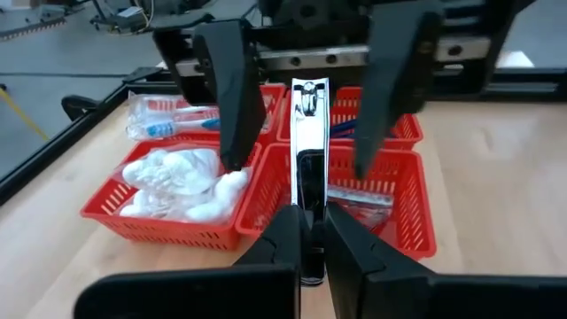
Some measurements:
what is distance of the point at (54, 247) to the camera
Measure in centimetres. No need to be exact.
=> 31 centimetres
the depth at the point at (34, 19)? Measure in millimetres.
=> 4340 millimetres
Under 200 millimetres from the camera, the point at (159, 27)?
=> Yep
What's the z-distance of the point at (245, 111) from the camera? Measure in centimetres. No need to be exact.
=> 13 centimetres
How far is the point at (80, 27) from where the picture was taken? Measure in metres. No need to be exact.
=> 4.22 metres
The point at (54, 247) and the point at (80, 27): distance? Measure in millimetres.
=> 5257 millimetres
